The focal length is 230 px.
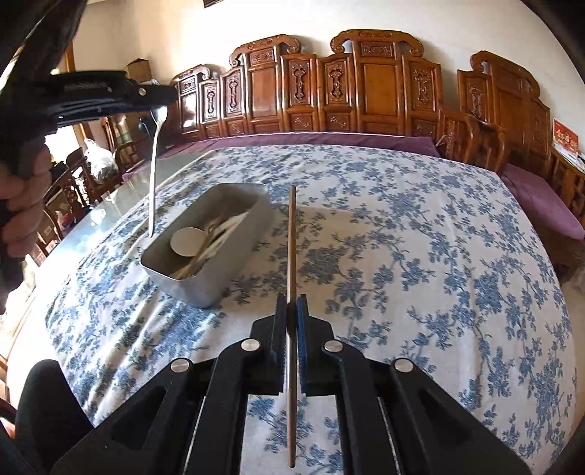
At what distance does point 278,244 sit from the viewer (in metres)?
0.322

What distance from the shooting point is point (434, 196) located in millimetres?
366

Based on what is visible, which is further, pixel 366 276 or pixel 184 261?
pixel 184 261

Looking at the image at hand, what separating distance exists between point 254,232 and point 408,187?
31.5cm

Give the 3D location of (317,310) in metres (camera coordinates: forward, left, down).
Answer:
(0.236, -0.028, 0.069)

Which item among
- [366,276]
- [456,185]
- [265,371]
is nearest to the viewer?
[265,371]

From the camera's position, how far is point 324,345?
80 mm

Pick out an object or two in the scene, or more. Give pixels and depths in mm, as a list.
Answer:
- wooden chopstick (291, 234): 158 mm
- steel tray (208, 234): 334 mm
- counter (402, 238): 297 mm

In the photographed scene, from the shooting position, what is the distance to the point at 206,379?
0.064 m

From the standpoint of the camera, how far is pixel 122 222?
47.3cm

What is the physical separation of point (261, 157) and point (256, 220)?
36.6 centimetres

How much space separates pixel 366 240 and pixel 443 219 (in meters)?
0.156

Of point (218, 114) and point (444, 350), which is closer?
point (444, 350)

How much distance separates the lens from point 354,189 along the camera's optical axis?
411 millimetres

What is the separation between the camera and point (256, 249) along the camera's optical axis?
323mm

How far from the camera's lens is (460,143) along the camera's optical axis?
1.913 feet

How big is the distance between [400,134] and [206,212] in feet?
3.652

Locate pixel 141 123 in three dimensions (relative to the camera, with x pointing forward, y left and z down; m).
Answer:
(1.360, 1.244, -1.025)
